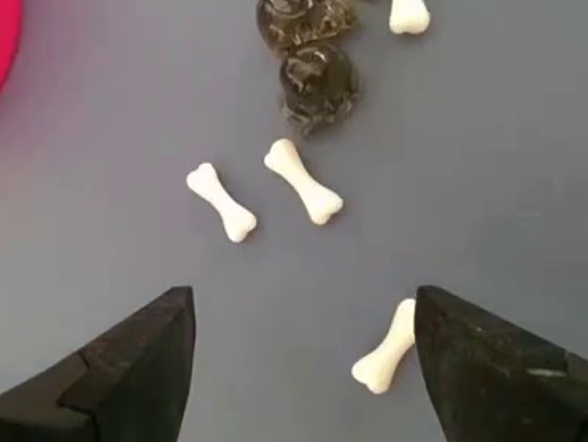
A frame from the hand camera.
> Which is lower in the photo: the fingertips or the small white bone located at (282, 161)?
The fingertips are lower in the photo.
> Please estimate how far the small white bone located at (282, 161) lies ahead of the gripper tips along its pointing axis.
3.9 centimetres from the fingertips.
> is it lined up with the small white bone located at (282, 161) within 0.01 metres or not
Nope
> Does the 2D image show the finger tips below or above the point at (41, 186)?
The finger tips appear below the point at (41, 186) in the 2D image.
